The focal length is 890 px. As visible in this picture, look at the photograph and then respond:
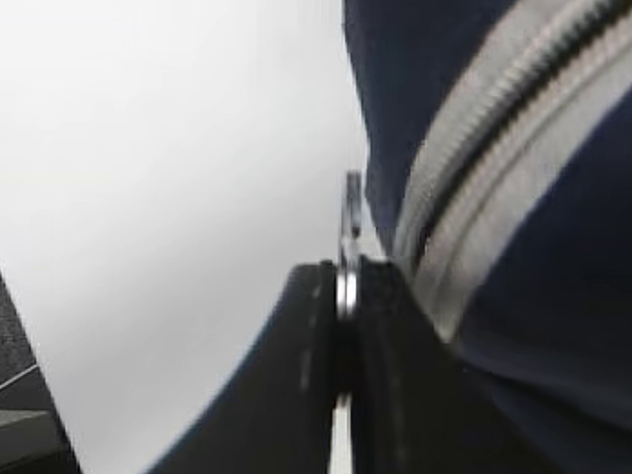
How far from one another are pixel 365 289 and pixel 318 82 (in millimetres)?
216

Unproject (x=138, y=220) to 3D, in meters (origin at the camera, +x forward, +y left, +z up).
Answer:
(0.311, 0.061, 0.006)

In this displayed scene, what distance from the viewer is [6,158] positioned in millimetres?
328

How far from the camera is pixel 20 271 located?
1.030 feet

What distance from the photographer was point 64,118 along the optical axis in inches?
12.96

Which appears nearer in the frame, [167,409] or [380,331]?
[380,331]

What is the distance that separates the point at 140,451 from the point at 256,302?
57 millimetres

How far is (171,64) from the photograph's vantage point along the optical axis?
0.328m

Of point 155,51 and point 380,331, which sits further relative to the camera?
point 155,51

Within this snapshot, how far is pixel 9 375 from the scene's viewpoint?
3.629 ft

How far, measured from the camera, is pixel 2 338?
1.124 m

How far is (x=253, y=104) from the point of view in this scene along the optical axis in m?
0.317

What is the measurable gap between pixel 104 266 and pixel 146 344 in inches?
1.25

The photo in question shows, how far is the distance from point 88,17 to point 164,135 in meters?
0.063

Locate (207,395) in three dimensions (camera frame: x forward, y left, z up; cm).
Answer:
(29.0, 3.4, -4.9)

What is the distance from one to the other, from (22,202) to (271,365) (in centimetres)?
25.2

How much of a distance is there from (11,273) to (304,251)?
0.102m

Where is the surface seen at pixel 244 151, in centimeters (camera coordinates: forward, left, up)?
(31.2, 2.5, 3.0)

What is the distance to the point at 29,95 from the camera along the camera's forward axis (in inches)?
13.18

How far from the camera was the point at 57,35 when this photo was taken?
0.341 meters
